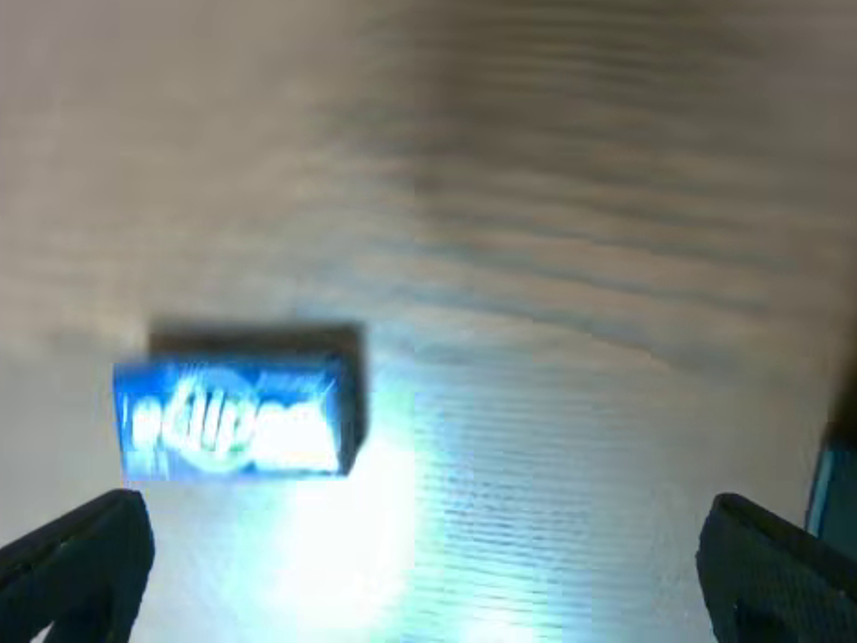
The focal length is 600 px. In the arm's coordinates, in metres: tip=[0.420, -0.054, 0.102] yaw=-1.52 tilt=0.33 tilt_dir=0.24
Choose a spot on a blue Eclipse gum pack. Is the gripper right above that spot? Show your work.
Blue Eclipse gum pack: at (240, 419)
Going straight down, the gripper lands at: (437, 369)
Offset right in the picture ≈ -0.062 m
Offset up in the picture ≈ -0.013 m
Picture right, in the arm's axes = (cos(yaw), sin(yaw)) = (cos(-1.52), sin(-1.52)) = (0.051, -0.999)
Picture up, in the arm's axes = (-sin(yaw), cos(yaw)) = (0.999, 0.051)
Move = offset right × picture right + offset up × picture up = -0.062 × (0.051, -0.999) + (-0.013) × (0.999, 0.051) = (-0.016, 0.061) m
Goal = tip + move = (0.420, -0.054) + (-0.016, 0.061) = (0.404, 0.007) m
Length of the move = √((-0.016)² + 0.061²) = 0.063 m
Lined up (within 0.02 m)? 0.063 ≥ 0.02, so no
